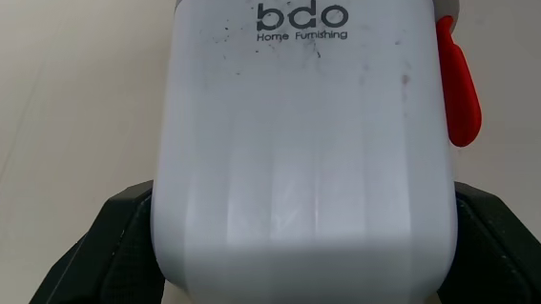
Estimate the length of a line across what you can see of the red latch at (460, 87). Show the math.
Physical span ~ 3.1 cm
Edge pixels: (452, 17), (467, 144)
Apparent span = sqrt((467 - 452)**2 + (144 - 17)**2) = 128 px
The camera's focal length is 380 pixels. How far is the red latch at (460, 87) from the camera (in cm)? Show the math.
Distance from the camera = focal length * physical span / apparent span = 380 * 3.1 / 128 = 9.2 cm
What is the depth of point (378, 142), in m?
0.067
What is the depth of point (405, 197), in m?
0.063
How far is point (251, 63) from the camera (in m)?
0.074
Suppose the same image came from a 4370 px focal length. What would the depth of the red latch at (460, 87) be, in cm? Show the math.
Distance from the camera = focal length * physical span / apparent span = 4370 * 3.1 / 128 = 105.8 cm
